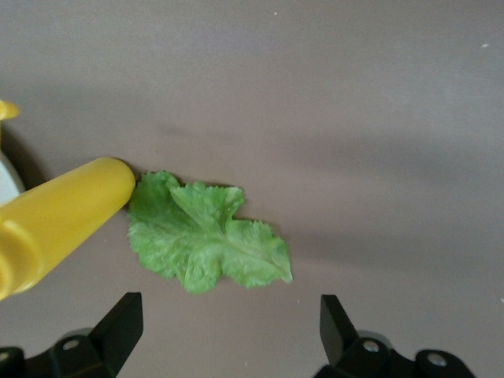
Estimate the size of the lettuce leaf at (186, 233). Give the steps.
Physical span: about 15.8 cm
Endpoints: (129, 221), (288, 256)
Span in the image = sqrt((288 - 129)^2 + (256 - 221)^2) = 163 px
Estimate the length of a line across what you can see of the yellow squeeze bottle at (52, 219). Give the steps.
Physical span: about 4.3 cm
Endpoints: (27, 191), (76, 246)
Span in the image = sqrt((76 - 27)^2 + (246 - 191)^2) = 74 px
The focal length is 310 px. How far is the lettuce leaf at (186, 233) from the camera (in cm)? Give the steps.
Depth = focal length * physical span / span in the image = 310 * 15.8 / 163 = 30.0 cm
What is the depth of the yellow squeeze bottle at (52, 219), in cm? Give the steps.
Depth = focal length * physical span / span in the image = 310 * 4.3 / 74 = 18.0 cm
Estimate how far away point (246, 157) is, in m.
0.27
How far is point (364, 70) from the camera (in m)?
0.25
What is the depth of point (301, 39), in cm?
24.2
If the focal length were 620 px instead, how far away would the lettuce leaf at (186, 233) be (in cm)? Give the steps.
Depth = focal length * physical span / span in the image = 620 * 15.8 / 163 = 60.1 cm
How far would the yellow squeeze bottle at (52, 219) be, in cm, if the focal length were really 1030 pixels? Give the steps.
Depth = focal length * physical span / span in the image = 1030 * 4.3 / 74 = 59.9 cm
